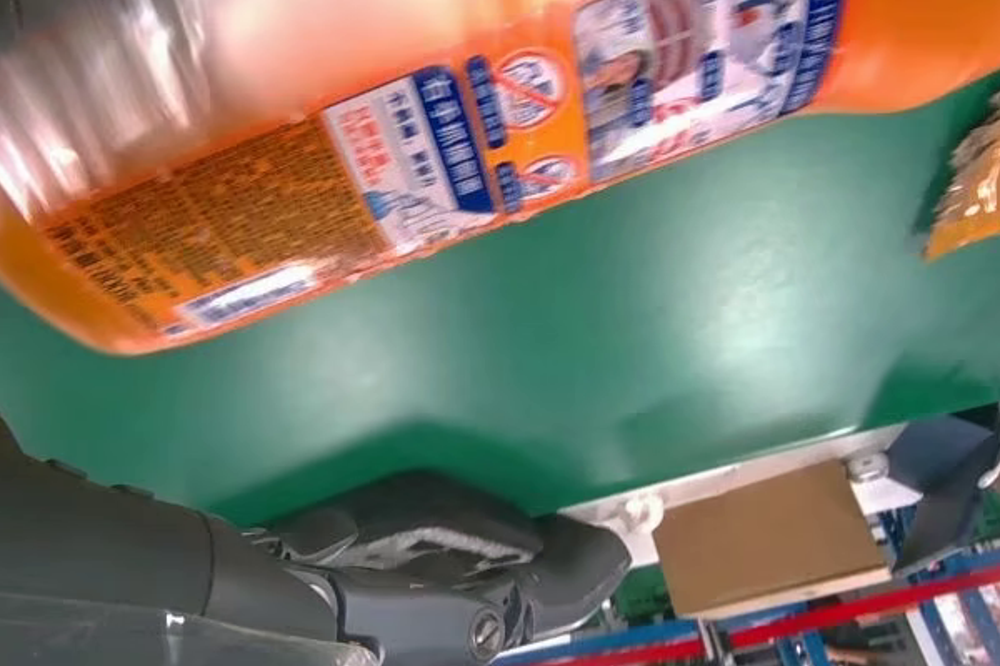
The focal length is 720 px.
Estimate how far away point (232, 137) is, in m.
0.134
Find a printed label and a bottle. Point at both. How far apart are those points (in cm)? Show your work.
Printed label: pixel (399, 129), depth ≈ 13.9 cm
Bottle: pixel (232, 144), depth ≈ 13.5 cm
Difference across the image ≈ 3.2 cm
Depth difference = 13.9 - 13.5 = 0.4 cm
Total distance = √(difference across the image² + depth difference²) = √(3.2² + 0.4²) = 3.2 cm
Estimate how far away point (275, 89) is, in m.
0.130
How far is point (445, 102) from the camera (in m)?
0.136
